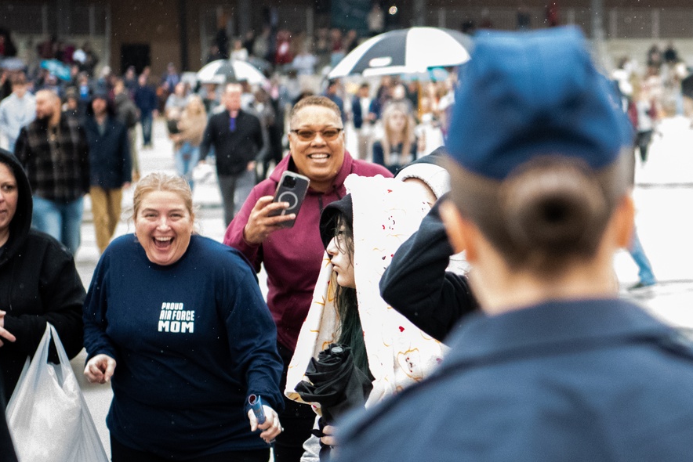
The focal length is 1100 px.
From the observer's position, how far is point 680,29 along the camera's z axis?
48.4 meters

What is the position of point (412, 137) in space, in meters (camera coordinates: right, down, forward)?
(0.83, -1.17, 13.70)

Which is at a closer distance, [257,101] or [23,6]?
[257,101]

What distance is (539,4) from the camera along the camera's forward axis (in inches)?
1889

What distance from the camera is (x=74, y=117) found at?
1070 centimetres

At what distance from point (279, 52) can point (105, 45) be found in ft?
27.3

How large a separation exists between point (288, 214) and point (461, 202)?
3.17 meters

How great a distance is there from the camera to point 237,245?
14.4 feet

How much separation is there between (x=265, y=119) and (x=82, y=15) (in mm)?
29947

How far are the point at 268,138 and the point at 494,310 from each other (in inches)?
599

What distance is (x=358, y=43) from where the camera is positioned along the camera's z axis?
4379cm

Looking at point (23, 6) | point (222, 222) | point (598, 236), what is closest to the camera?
point (598, 236)

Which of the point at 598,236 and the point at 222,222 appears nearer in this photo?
the point at 598,236

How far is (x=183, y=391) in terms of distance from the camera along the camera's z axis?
3.68 metres

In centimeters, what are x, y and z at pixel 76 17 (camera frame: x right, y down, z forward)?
(-1108, -876, 4489)

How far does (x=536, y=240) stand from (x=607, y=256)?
102 millimetres

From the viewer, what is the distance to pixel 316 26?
4681cm

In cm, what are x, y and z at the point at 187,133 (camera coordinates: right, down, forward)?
(-233, -143, 1606)

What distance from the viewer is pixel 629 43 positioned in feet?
156

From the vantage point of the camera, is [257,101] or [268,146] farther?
[257,101]

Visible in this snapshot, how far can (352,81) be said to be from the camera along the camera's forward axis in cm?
3456

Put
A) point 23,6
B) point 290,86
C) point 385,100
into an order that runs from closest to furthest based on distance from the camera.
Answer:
point 385,100 < point 290,86 < point 23,6

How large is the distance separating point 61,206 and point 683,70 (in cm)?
3500
